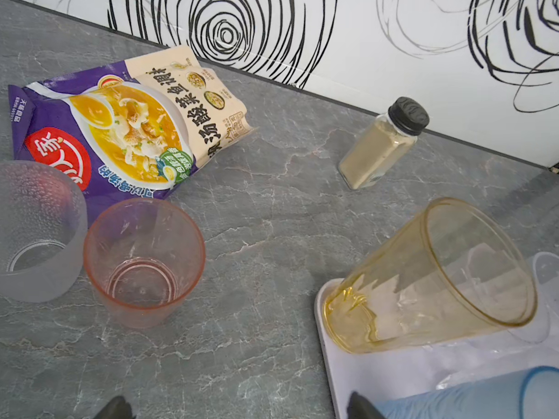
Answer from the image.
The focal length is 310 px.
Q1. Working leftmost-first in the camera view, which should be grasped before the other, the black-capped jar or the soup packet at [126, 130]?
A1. the soup packet

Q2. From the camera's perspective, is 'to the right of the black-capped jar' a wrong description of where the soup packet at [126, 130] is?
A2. yes

